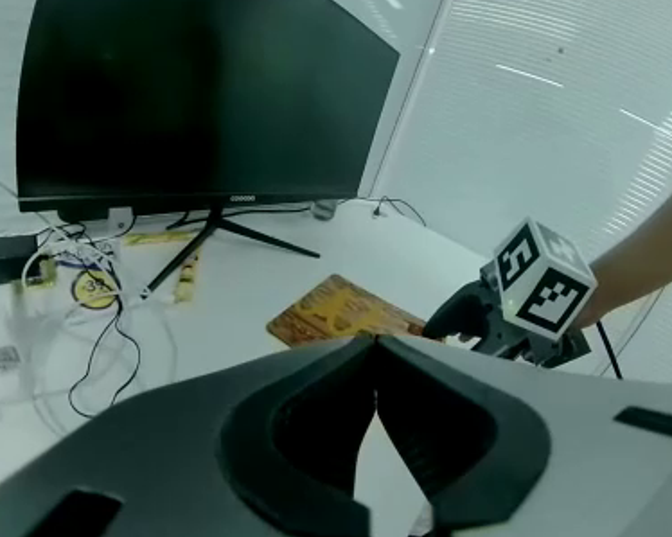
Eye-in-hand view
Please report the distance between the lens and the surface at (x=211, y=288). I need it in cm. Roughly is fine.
40 cm

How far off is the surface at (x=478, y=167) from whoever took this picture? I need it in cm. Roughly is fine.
85 cm

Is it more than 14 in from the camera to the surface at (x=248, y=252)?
yes

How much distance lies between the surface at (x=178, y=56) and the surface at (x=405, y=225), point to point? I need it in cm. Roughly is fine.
84 cm

